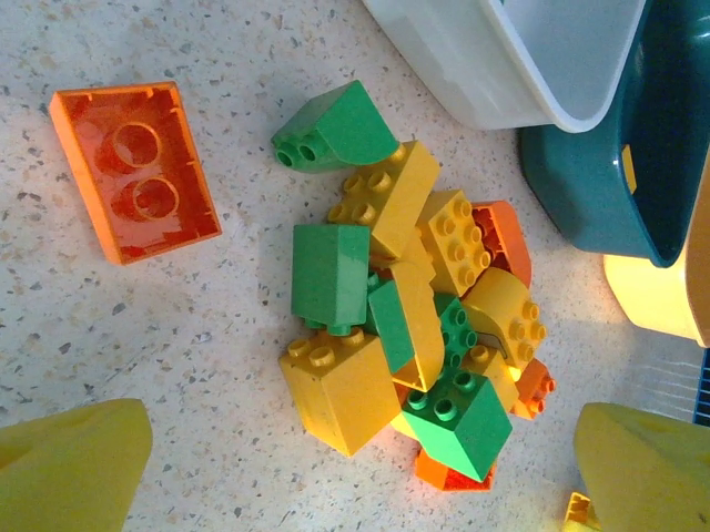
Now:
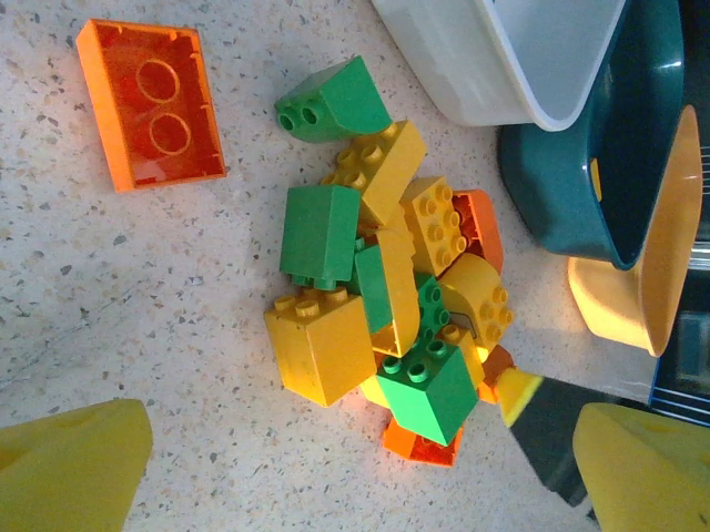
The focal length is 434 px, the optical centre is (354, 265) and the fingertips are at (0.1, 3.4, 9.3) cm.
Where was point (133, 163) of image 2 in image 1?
[122, 232]
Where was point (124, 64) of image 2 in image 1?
[99, 132]
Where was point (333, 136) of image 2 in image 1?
[337, 167]
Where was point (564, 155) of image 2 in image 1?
[592, 150]
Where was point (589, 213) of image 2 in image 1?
[624, 213]
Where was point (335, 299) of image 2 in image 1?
[351, 342]
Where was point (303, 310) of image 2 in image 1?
[317, 360]
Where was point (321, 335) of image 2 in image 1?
[338, 384]
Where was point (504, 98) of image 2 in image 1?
[522, 101]
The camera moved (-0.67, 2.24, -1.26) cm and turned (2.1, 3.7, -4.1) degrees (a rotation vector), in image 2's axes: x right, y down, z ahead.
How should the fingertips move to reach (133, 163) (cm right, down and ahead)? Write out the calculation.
Match in image 1: (122, 232)
Lens distortion: small
Corrected for the turn = (122, 232) rotated by (-2.1, -3.7, 4.1) degrees = (88, 229)
Disparity in y = 229 − 163 = 66 px
Pixels from centre = 229 − 265 = -36 px
Depth = (focal length × move down − pixels from centre × move ahead) / disparity = (434 × 2.24 − (-36) × (-1.26)) / 66 = (972.16 − 45.36) / 66 = 926.8 / 66 = 14.0 cm
Right of the camera = (x − centre x) × depth / focal length = (133 − 354) × 14.0 / 434 = -7.1 cm
Down from the camera = (y − centre y) × depth / focal length = (163 − 265) × 14.0 / 434 = -3.3 cm
From the fingertips = (right, down, depth) − fingertips = (-7.1, -3.3, 14.0) − (0.1, 3.4, 9.3) = (-7.2, -6.7, 4.7) cm
If I closed now, would that point be between the fingertips? no
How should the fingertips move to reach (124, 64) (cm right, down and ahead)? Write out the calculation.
Match in image 1: (99, 132)
Lens distortion: small
Corrected for the turn = (99, 132) rotated by (-2.1, -3.7, 4.1) degrees = (73, 125)
Disparity in y = 125 − 64 = 61 px
Pixels from centre = 125 − 265 = -140 px
Depth = (focal length × move down − pixels from centre × move ahead) / disparity = (434 × 2.24 − (-140) × (-1.26)) / 61 = (972.16 − 176.4) / 61 = 795.76 / 61 = 13.0 cm
Right of the camera = (x − centre x) × depth / focal length = (124 − 354) × 13.0 / 434 = -6.9 cm
Down from the camera = (y − centre y) × depth / focal length = (64 − 265) × 13.0 / 434 = -6.0 cm
From the fingertips = (right, down, depth) − fingertips = (-6.9, -6.0, 13.0) − (0.1, 3.4, 9.3) = (-7.0, -9.4, 3.7) cm
If I closed now, would that point be between the fingertips? no
